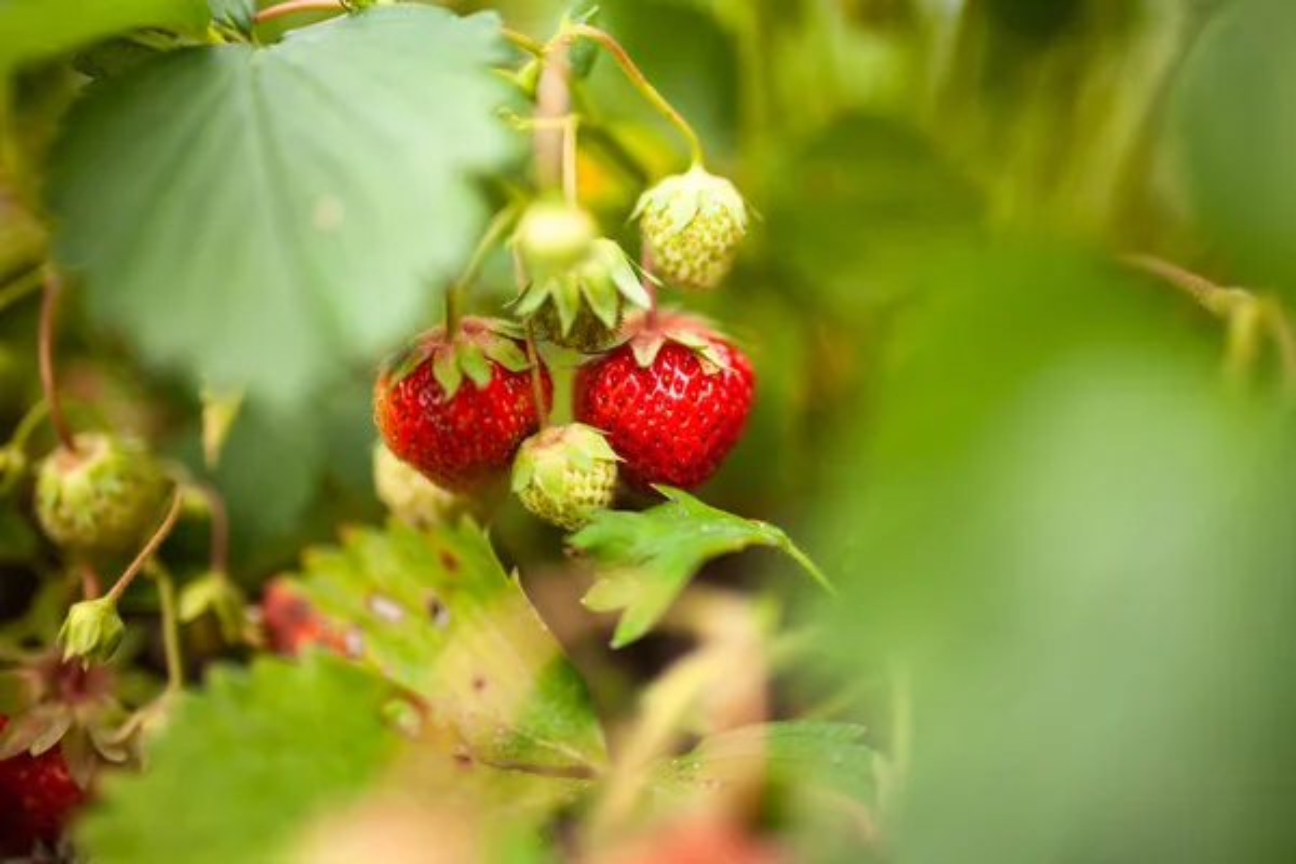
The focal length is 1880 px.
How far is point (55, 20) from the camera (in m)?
0.186
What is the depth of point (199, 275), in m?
0.187
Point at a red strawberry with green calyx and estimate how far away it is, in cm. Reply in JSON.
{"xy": [668, 400], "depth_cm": 21.9}
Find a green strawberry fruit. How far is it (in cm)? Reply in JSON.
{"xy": [100, 493], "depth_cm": 23.7}
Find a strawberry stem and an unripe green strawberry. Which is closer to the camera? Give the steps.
Strawberry stem: pixel (50, 359), depth ≈ 24.3 cm
Unripe green strawberry: pixel (584, 299), depth ≈ 20.5 cm
Comparison: 20.5 < 24.3
Closer to the camera: unripe green strawberry
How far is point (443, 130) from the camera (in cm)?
18.9
